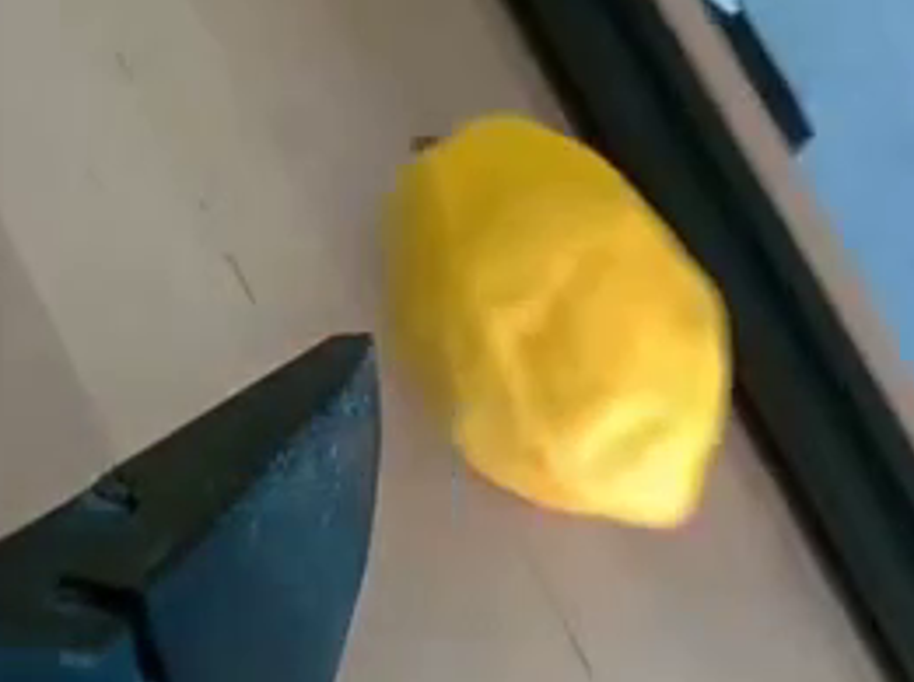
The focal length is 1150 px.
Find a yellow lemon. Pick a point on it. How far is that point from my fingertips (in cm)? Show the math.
Where the fingertips would meet: at (672, 396), depth ≈ 10.9 cm
Yellow lemon: at (558, 316), depth ≈ 16.3 cm
Forward = object depth - fingertip depth = 16.3 - 10.9 = 5.4 cm
Right of the fingertips ≈ -1.1 cm
Down from the fingertips ≈ -0.2 cm
Straight-line distance = √(forward² + right² + down²) = √(5.4² + (-1.1)² + (-0.2)²) = 5.5 cm
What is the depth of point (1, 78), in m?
0.197
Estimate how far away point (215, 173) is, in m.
0.201
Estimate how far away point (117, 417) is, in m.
0.188
